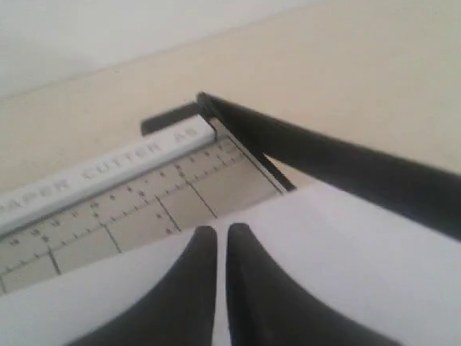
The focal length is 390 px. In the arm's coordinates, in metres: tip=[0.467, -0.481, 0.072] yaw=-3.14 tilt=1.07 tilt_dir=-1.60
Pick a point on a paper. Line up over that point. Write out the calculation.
Paper: at (399, 277)
Going straight down, the gripper lands at: (216, 334)
Gap right in the picture: about 0.090 m
Gap up in the picture: about 0.031 m
Picture right, in the arm's axes = (cos(yaw), sin(yaw)) = (cos(-3.14), sin(-3.14)) = (-1.000, -0.002)
Picture up, in the arm's axes = (-sin(yaw), cos(yaw)) = (0.002, -1.000)
Move = gap right * picture right + gap up * picture up = 0.090 * (-1.000, -0.002) + 0.031 * (0.002, -1.000) = (-0.090, -0.031) m
New position = tip + move = (0.467, -0.481) + (-0.090, -0.031) = (0.377, -0.512) m
Length of the move = sqrt((-0.090)^2 + (-0.031)^2) = 0.095 m
Lined up to begin with (within 0.02 m)? 0.095 >= 0.02, so no
